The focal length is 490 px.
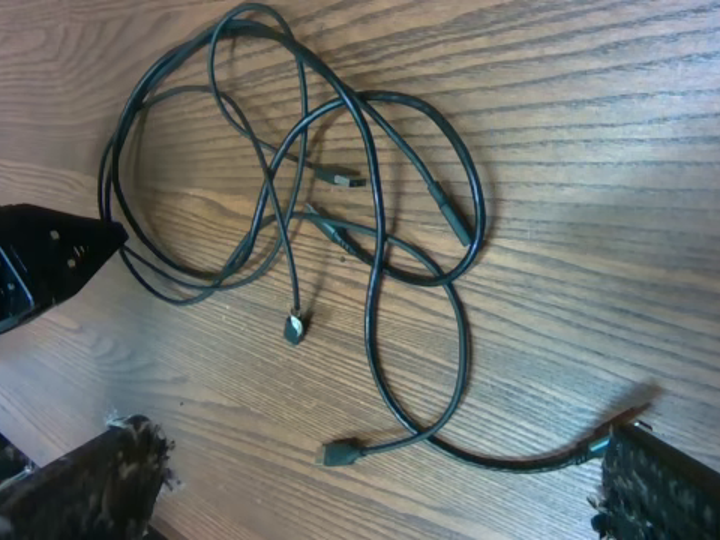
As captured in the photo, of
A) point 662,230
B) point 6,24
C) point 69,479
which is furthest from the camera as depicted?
point 6,24

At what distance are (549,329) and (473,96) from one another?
0.375ft

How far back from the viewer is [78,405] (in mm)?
577

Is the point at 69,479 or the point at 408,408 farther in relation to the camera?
the point at 408,408

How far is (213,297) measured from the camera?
1.233ft

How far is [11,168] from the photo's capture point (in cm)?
54.9

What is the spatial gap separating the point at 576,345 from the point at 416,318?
0.280ft

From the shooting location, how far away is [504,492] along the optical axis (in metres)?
0.257

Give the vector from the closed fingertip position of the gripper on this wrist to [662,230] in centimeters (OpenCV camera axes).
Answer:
(11.5, -5.0, 9.2)

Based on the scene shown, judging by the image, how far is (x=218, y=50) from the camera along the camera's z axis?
31.8cm

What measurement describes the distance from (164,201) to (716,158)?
359 mm

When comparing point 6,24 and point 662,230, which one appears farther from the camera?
point 6,24

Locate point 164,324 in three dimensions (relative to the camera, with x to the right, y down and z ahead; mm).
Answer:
(-167, 47, 428)

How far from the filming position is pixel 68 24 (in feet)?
1.377

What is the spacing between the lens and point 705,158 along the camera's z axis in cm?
17.3

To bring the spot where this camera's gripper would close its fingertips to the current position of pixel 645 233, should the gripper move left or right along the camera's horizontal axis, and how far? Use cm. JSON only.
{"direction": "right", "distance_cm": 11.1}

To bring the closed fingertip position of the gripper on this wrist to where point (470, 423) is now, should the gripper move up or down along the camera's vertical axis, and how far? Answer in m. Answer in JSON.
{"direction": "down", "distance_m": 0.049}

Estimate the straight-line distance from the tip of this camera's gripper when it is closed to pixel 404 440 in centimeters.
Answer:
20.4

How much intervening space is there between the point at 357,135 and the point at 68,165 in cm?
34.2

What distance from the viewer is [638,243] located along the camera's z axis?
193 millimetres

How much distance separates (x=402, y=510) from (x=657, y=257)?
21.5cm

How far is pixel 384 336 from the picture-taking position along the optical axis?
0.284m

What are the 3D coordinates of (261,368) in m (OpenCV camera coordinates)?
(-0.071, 0.071, 0.358)

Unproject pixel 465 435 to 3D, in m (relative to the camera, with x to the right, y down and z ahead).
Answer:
(0.058, 0.091, 0.264)

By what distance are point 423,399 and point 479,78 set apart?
172mm

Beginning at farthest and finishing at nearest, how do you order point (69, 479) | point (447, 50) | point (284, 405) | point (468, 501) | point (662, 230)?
point (284, 405) → point (468, 501) → point (447, 50) → point (662, 230) → point (69, 479)

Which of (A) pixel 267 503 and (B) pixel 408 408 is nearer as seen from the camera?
(B) pixel 408 408
